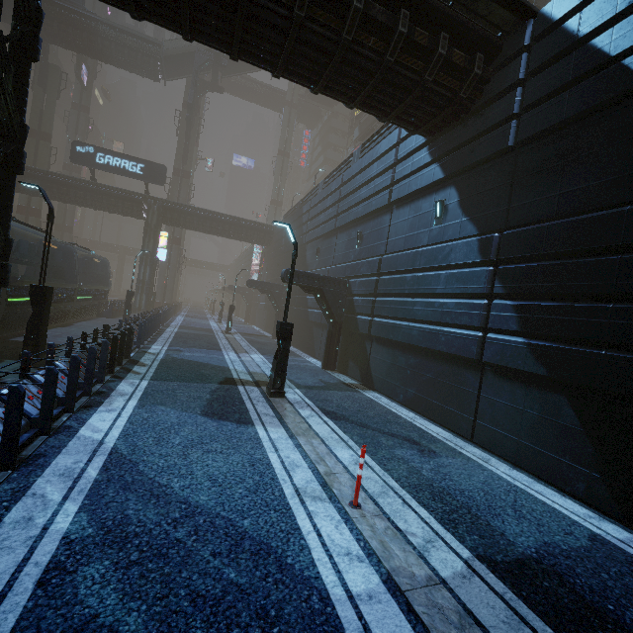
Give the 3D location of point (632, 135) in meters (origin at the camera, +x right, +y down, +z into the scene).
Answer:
(6.36, -3.63, 6.37)

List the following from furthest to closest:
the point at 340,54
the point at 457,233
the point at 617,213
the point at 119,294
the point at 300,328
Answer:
1. the point at 119,294
2. the point at 300,328
3. the point at 457,233
4. the point at 340,54
5. the point at 617,213

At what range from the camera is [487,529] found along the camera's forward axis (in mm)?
4984

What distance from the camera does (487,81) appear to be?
9688 millimetres

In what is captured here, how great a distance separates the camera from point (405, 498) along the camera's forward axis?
18.1 feet

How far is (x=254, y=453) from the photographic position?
6344mm

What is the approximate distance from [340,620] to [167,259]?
4576 cm

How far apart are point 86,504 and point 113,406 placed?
3886 millimetres

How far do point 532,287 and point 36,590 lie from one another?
31.8 ft

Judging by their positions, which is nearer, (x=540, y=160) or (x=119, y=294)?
(x=540, y=160)

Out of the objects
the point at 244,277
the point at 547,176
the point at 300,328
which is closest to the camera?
the point at 547,176

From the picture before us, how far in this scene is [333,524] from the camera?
456cm

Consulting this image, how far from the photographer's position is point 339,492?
538cm

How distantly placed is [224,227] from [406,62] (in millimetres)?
29704

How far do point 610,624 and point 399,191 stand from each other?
13.4m

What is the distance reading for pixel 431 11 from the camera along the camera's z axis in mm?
8539

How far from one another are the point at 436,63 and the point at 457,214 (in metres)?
4.28

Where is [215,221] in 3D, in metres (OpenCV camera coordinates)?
(-11.29, -10.63, 35.25)

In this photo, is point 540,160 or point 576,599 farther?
point 540,160

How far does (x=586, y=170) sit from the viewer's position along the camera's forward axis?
7.08 metres

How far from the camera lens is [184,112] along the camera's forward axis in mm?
42188

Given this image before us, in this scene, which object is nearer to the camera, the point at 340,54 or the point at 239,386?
the point at 340,54

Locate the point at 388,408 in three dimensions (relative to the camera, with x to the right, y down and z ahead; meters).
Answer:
(2.52, 3.24, 11.10)
